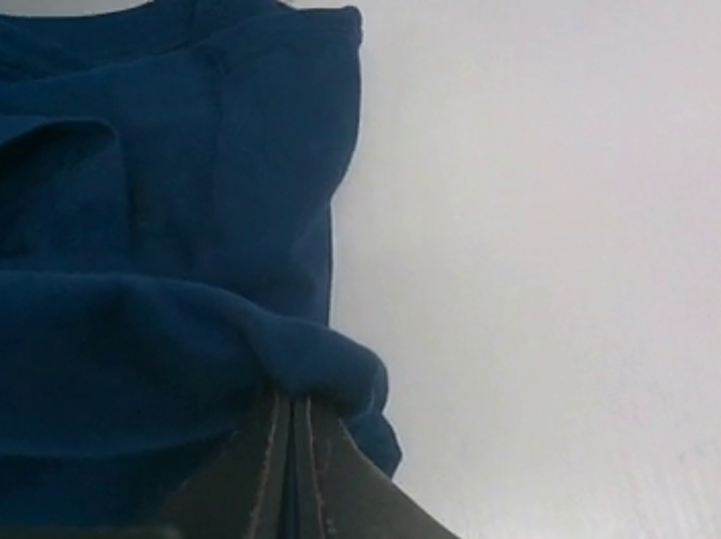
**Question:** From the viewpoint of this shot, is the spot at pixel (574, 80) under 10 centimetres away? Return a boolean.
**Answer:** False

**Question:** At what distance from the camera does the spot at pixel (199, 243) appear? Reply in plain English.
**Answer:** The z-distance from the camera to the spot at pixel (199, 243) is 27.9 centimetres.

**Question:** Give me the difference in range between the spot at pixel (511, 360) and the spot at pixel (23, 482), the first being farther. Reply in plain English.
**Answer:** With the spot at pixel (23, 482) set to zero depth, the spot at pixel (511, 360) sits at 14.1 centimetres.

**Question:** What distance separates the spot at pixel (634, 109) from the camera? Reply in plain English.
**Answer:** From the viewpoint of this photo, the spot at pixel (634, 109) is 35.5 centimetres away.

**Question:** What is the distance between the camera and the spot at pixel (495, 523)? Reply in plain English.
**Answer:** The z-distance from the camera to the spot at pixel (495, 523) is 29.0 centimetres.

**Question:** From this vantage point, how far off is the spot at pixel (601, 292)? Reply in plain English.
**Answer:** The distance from the camera to the spot at pixel (601, 292) is 32.5 centimetres.

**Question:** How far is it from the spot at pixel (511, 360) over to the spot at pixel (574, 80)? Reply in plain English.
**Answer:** Measured point to point, the spot at pixel (511, 360) and the spot at pixel (574, 80) are 12.7 centimetres apart.

